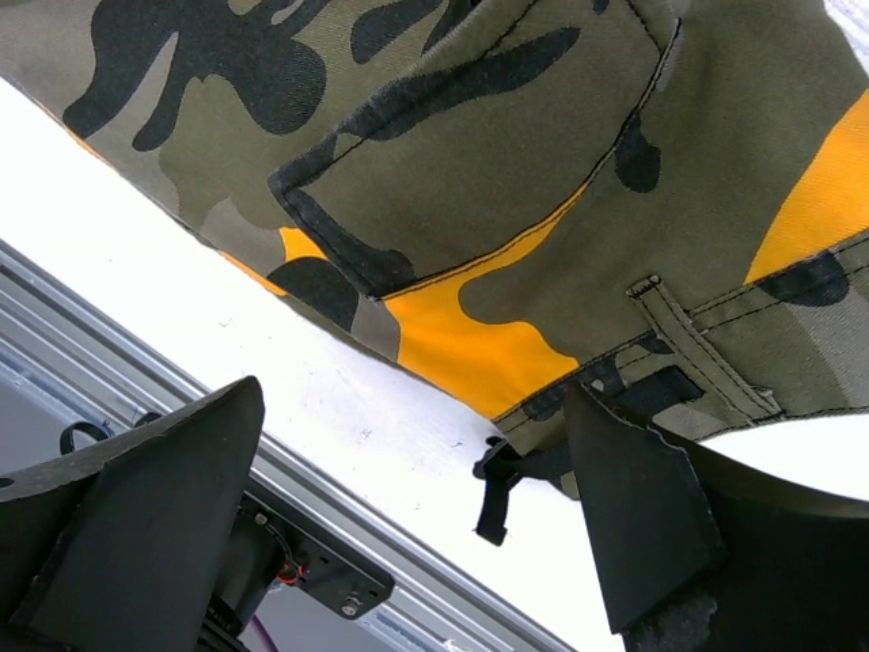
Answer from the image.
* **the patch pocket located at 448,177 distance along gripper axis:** 4.1 centimeters
